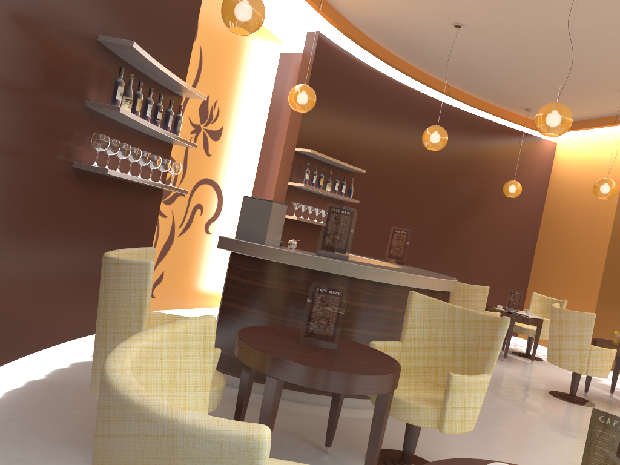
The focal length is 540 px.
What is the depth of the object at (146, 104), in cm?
423.5
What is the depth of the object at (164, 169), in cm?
464.3
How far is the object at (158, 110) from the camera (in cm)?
439.2
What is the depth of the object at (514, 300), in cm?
809.2
